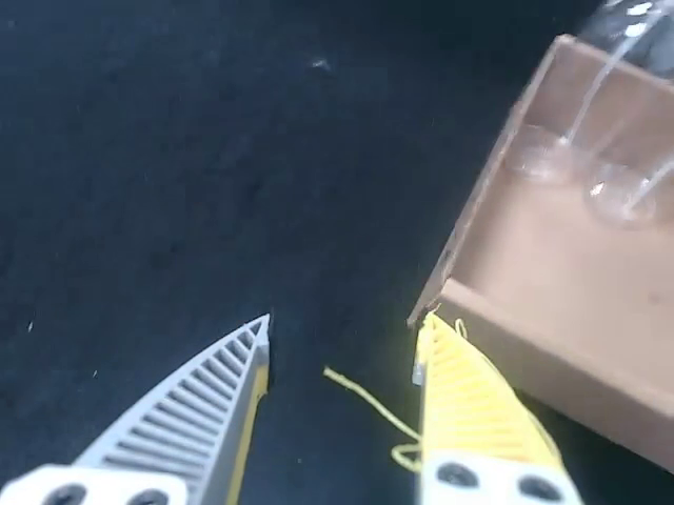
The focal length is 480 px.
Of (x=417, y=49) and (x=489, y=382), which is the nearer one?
(x=489, y=382)

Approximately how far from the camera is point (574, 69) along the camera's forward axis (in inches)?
8.90

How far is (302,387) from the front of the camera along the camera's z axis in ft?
0.669

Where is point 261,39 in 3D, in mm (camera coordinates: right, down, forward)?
(-37, -121, 281)

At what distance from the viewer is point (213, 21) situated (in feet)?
0.935

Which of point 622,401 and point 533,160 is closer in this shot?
point 622,401

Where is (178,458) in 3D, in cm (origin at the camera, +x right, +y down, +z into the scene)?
(-2.5, 3.6, 8.1)

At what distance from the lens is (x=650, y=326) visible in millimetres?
222

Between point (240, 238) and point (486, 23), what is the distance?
202 mm

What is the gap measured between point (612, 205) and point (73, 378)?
267 millimetres

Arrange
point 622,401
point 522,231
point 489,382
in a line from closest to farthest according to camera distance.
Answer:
point 489,382 → point 622,401 → point 522,231

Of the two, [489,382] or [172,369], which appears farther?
[172,369]

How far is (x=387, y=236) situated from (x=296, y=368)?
77mm

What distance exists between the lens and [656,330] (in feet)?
0.724

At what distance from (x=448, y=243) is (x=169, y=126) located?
0.512 ft

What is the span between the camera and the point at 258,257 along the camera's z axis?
226mm

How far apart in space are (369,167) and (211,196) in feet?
0.268

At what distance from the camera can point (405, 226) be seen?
0.774 feet

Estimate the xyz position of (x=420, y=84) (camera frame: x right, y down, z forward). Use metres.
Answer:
(0.054, -0.092, 0.272)

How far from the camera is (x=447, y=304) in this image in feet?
0.568

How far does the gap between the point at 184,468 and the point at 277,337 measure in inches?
5.23

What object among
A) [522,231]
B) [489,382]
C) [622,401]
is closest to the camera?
[489,382]

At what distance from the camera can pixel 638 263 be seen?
234mm
